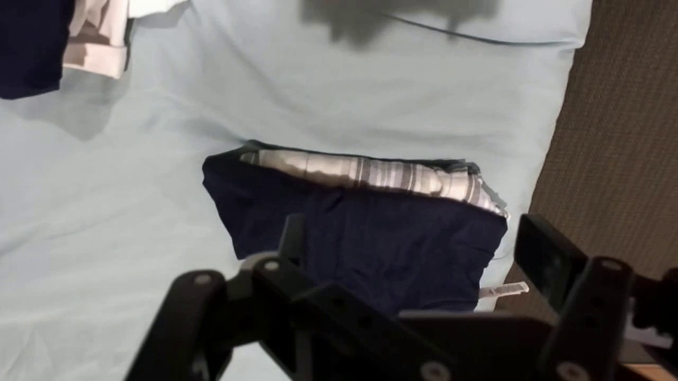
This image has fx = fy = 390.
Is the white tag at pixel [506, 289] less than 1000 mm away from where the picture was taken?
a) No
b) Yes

b

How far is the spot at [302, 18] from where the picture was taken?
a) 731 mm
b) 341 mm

b

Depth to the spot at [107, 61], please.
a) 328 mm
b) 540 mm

a

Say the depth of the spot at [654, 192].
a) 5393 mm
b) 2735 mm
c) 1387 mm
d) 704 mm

c

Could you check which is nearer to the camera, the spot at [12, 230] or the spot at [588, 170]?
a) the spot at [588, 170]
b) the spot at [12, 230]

b

